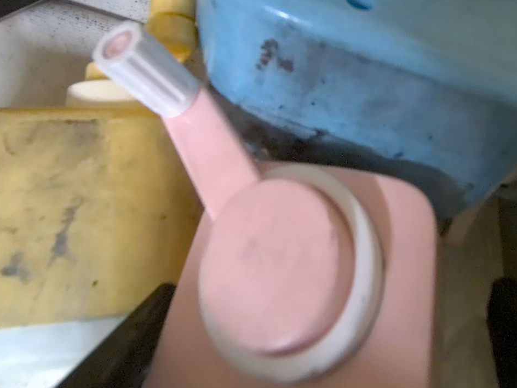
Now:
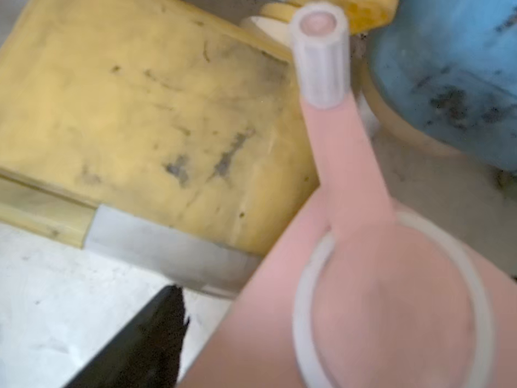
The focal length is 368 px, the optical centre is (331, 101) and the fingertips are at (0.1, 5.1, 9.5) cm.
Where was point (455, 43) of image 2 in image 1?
[233, 81]
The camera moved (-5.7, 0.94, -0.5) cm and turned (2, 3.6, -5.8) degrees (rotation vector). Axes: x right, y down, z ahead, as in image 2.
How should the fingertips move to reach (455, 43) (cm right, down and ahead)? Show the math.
Same point in image 1: (233, 81)
Lens distortion: small
With the camera's turn undone = (233, 81) rotated by (-2, -3.6, 5.8) degrees = (210, 82)
Disparity in x = 210 − 455 = -245 px
Pixels from centre = 210 − 331 = -121 px
Depth = (focal length × move right − pixels from centre × move ahead) / disparity = (368 × (-5.7) − (-121) × (-0.5)) / (-245) = (-2097.6 − 60.5) / (-245) = -2158.1 / (-245) = 8.8 cm
Right of the camera = (x − centre x) × depth / focal length = (455 − 331) × 8.8 / 368 = 3.0 cm
Down from the camera = (y − centre y) × depth / focal length = (43 − 101) × 8.8 / 368 = -1.4 cm
Offset = (right, down, depth) − fingertips = (3.0, -1.4, 8.8) − (0.1, 5.1, 9.5) = (2.9, -6.5, -0.7) cm
If I closed now, would that point be between the fingertips? no
